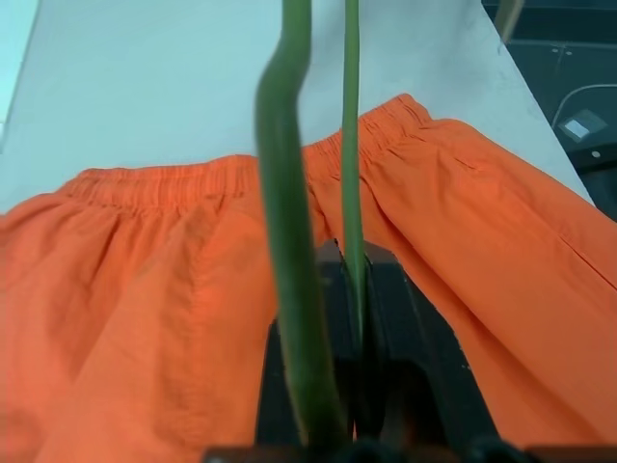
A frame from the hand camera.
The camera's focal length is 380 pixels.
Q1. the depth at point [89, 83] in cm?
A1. 30.0cm.

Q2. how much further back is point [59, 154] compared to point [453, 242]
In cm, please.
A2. 8.9cm.

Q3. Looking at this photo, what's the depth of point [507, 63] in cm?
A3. 26.1cm.

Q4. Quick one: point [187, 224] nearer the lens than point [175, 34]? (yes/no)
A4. Yes.

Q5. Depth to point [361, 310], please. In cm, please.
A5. 7.3cm.

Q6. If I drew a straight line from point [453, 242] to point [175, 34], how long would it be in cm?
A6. 27.9cm.

